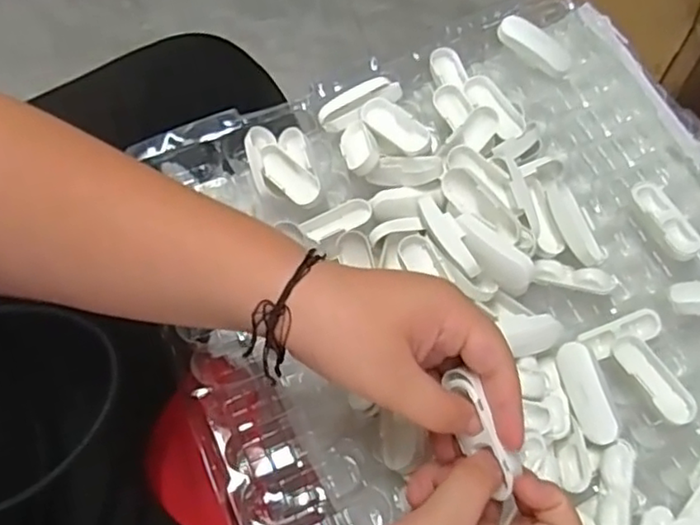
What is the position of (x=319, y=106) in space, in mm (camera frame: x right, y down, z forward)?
(-24, -123, 519)

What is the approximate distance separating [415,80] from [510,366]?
0.310m

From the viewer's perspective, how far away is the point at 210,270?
0.303 metres

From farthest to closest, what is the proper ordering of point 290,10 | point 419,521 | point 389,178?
point 290,10 → point 389,178 → point 419,521

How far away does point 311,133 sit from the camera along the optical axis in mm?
516

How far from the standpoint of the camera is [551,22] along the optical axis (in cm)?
57.0

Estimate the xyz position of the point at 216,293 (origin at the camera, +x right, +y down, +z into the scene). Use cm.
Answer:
(-6.2, 1.5, 30.4)

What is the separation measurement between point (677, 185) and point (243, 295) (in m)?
0.376

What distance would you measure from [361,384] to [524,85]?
0.334m

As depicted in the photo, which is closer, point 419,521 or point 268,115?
point 419,521

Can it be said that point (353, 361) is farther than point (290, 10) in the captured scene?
No

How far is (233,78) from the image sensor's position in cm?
67.3

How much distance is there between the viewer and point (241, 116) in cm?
51.9

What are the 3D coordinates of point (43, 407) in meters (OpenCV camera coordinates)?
(-0.194, 0.092, 0.419)

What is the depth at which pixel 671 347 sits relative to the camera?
430 mm

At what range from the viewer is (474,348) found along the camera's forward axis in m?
0.307

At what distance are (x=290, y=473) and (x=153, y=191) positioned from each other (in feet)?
0.634

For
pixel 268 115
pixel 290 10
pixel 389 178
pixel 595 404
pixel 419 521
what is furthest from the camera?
pixel 290 10

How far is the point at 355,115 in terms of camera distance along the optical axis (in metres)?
0.506

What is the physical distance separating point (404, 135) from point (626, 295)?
0.203 meters

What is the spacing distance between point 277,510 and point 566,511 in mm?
175

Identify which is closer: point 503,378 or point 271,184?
point 503,378

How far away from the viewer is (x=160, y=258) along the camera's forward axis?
0.996 feet
